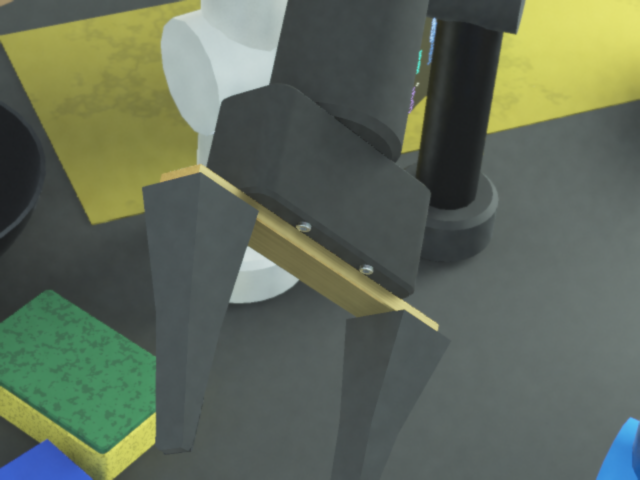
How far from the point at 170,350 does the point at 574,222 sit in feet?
2.17

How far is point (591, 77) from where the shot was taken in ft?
4.33

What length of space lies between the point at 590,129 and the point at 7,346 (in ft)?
1.50

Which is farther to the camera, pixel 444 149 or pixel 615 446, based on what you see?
pixel 444 149

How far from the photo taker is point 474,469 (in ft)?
3.42

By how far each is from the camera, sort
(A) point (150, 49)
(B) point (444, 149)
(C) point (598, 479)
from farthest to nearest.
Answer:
(A) point (150, 49) → (B) point (444, 149) → (C) point (598, 479)

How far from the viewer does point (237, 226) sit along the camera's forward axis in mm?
595

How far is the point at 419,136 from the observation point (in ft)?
4.13

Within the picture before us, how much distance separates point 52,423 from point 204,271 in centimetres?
45.2

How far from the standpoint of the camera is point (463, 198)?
114.9cm

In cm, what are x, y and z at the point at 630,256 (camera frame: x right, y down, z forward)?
(20.0, 1.1, 118.5)

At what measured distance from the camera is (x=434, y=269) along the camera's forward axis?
3.815 ft

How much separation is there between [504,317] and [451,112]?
5.26 inches

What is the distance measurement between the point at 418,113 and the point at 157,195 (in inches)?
27.34

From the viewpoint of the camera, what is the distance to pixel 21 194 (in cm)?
113.8

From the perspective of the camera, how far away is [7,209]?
3.756 feet

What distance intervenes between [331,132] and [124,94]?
0.66m

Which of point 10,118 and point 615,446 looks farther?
point 10,118

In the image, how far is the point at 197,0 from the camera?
4.449 feet

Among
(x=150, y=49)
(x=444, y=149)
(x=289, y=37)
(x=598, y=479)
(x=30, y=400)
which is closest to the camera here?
(x=289, y=37)

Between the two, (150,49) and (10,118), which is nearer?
(10,118)

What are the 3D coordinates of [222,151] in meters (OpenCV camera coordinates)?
(-0.033, -0.030, 0.622)

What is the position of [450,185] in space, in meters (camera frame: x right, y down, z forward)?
(0.081, -0.034, 1.139)
